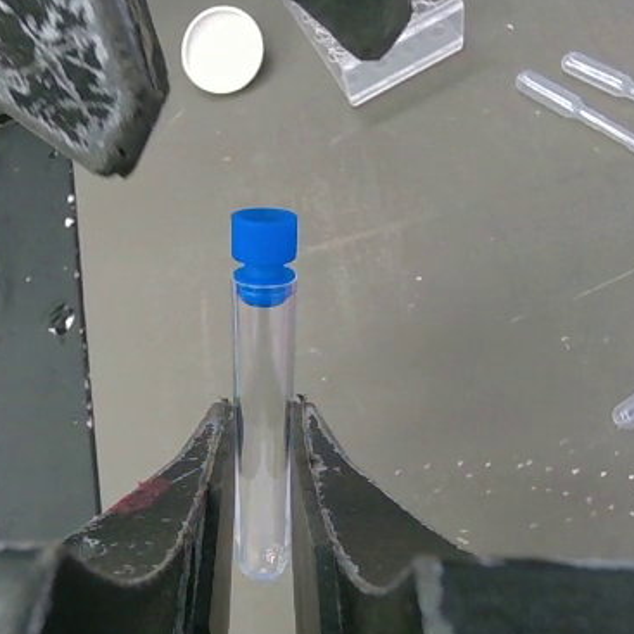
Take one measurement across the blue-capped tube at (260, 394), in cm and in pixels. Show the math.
Real span ≈ 1.2 cm
Edges: (235, 394), (292, 394)
Span in pixels = 292 - 235 = 57 px
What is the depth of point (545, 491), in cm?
31.0
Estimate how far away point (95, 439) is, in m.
0.371
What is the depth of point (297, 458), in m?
0.112
